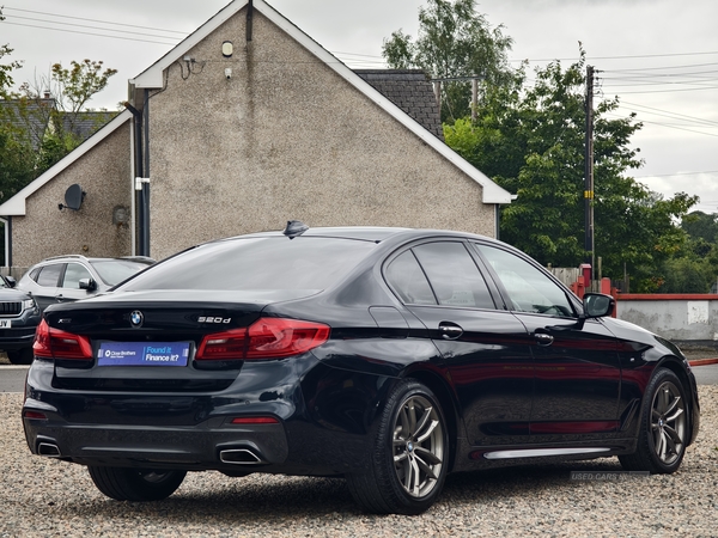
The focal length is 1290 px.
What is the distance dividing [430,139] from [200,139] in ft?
18.2

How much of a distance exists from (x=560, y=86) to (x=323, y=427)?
48.4 meters

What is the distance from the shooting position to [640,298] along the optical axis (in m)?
30.7

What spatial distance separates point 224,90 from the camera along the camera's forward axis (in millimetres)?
30812

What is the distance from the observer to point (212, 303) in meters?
5.95

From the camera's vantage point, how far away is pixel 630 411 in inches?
318

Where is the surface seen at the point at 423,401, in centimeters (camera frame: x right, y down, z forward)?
(32, 66, 645)

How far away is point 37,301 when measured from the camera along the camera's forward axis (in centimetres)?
2102

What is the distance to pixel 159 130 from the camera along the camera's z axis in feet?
101

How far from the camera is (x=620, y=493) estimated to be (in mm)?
7379

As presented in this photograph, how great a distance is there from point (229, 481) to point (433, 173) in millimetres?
23751

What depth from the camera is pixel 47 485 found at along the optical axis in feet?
25.8

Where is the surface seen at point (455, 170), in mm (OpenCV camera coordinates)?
(2355, -2414, 31484)

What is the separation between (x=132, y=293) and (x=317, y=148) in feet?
82.4

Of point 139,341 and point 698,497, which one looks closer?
point 139,341

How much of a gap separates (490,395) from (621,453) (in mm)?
1552

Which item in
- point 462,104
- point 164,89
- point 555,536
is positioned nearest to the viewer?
point 555,536

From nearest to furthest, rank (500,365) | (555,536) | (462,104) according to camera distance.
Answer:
(555,536)
(500,365)
(462,104)

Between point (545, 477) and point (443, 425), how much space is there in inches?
73.7

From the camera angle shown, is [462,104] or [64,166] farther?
[462,104]

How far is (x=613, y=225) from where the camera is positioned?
5134 cm

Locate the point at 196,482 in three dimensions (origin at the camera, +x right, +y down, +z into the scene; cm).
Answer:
(-101, 133, 802)

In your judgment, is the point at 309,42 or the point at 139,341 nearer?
the point at 139,341
